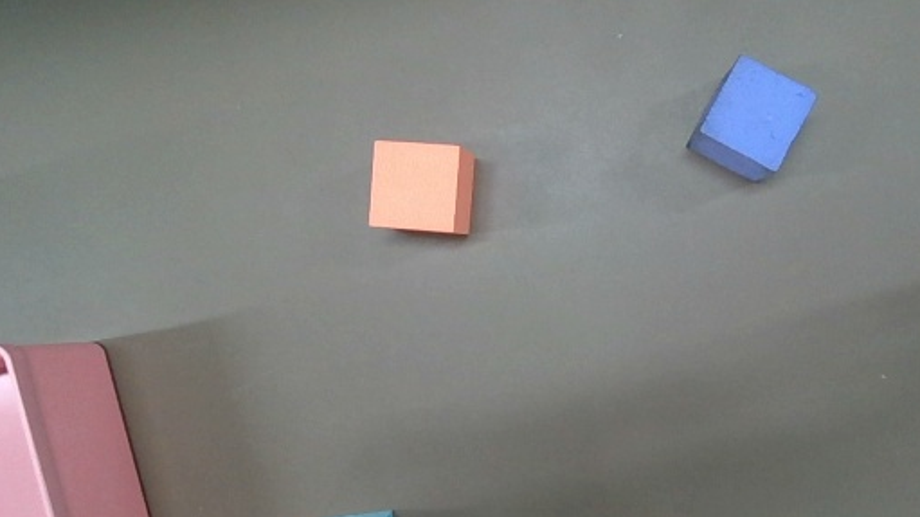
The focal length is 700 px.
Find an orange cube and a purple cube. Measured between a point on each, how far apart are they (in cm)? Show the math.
Orange cube: pixel (420, 190), depth: about 47.9 cm
Purple cube: pixel (751, 117), depth: about 46.4 cm
Gap in the image plane: about 22.8 cm
Depth gap = 47.9 - 46.4 = 1.5 cm
Distance = sqrt(gap in the image plane^2 + depth gap^2) = sqrt(22.8^2 + 1.5^2) = 22.8 cm
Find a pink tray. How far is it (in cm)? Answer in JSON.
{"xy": [51, 503], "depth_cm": 46.4}
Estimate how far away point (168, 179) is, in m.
0.56
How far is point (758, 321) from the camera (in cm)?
53.1
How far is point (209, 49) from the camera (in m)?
0.55
